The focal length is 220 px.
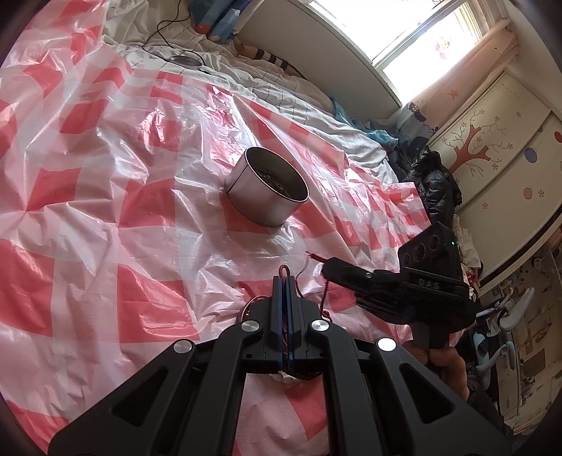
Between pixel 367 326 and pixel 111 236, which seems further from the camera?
pixel 367 326

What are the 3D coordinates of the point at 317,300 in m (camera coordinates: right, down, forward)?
(0.044, 0.082, 0.233)

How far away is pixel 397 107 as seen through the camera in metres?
1.173

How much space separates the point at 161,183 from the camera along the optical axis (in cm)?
19.4

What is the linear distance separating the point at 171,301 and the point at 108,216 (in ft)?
0.310

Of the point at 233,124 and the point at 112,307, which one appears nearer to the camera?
the point at 112,307

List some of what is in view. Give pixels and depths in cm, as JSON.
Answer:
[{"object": "red-and-white checked plastic sheet", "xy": [105, 182], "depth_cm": 14.6}, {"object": "white quilt", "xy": [266, 80], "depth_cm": 69.9}, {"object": "round metal tin", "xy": [269, 188], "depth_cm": 22.5}, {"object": "dark bag", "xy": [435, 182], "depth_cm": 86.9}]

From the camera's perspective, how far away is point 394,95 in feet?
3.597

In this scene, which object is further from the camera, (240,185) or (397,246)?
(397,246)

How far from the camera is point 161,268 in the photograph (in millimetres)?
148

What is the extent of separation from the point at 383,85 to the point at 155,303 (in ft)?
4.983

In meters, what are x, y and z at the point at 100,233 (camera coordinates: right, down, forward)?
(-0.141, 0.004, 0.127)

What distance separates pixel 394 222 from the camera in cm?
61.3

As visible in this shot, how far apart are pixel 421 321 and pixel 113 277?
24.8 centimetres

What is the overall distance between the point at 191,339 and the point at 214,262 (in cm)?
8.0

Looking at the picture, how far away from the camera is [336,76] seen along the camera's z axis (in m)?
0.980

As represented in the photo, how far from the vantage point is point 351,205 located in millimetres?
451

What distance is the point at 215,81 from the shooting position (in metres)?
0.451
